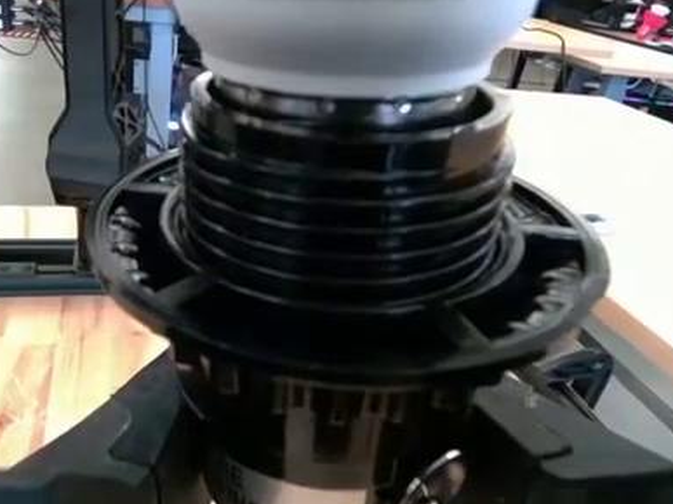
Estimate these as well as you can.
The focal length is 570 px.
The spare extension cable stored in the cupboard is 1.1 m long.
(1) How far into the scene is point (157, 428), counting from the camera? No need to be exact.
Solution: 6 cm
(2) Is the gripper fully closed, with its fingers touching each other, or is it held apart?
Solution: The gripper's fingers are held apart, with an object between them.
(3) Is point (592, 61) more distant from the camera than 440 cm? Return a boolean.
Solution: False
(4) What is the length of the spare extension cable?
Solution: The spare extension cable is 1.1 m long.
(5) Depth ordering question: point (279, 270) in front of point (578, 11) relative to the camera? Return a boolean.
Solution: True
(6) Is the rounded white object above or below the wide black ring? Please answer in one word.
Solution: Above
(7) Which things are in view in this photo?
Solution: The photo shows a black threaded socket with a wide ring around it, a rounded white object, gripper fingers, tables and some cables.
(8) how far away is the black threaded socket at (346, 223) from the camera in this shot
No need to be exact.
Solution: 6 cm
